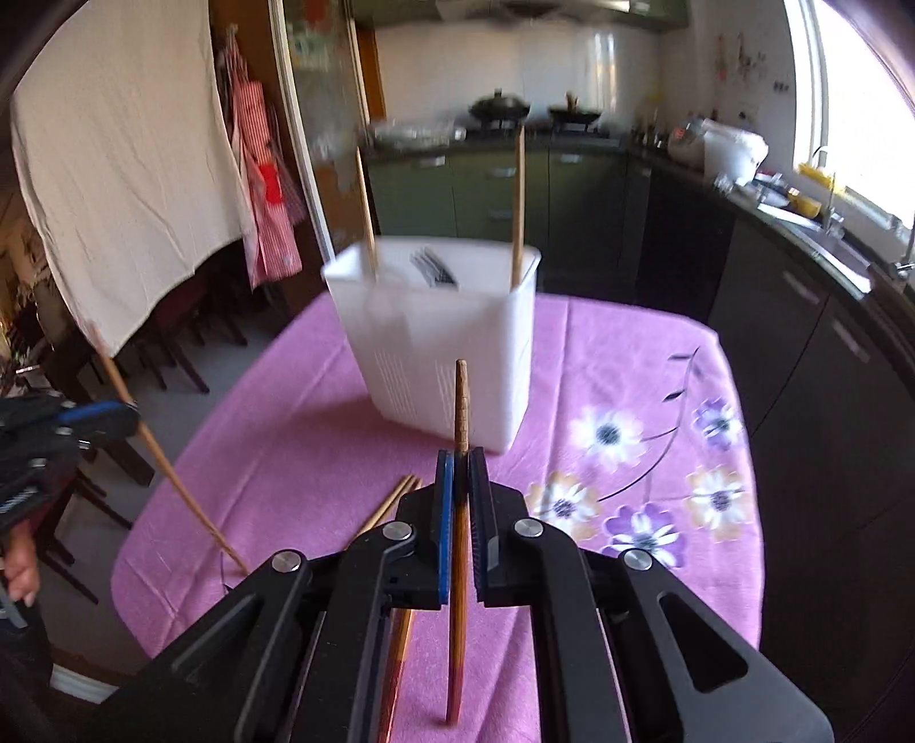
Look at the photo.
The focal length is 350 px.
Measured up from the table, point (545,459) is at 0.0 centimetres.
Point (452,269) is 13.9 centimetres above the table.
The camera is 25.2 centimetres above the table.
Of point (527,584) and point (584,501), point (527,584) is higher.
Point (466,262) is 14.6 centimetres above the table.
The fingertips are 13.7 centimetres off the table.
